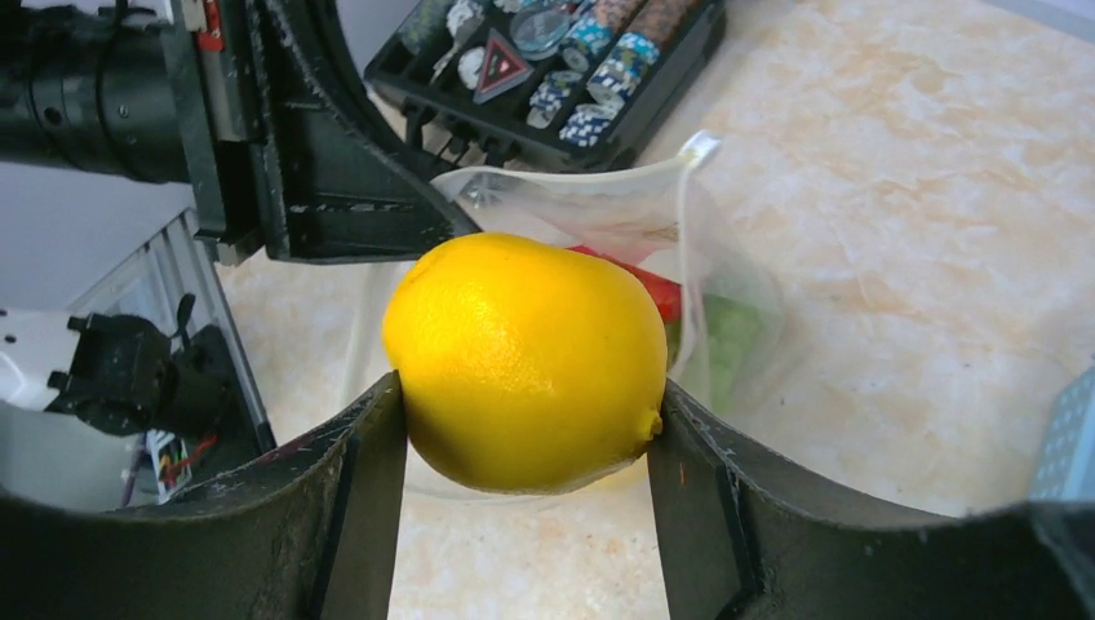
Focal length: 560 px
the lemon how wide
No need to be exact. 6 centimetres
For this image, determine the depth of the lemon. No need to be exact. 12 centimetres
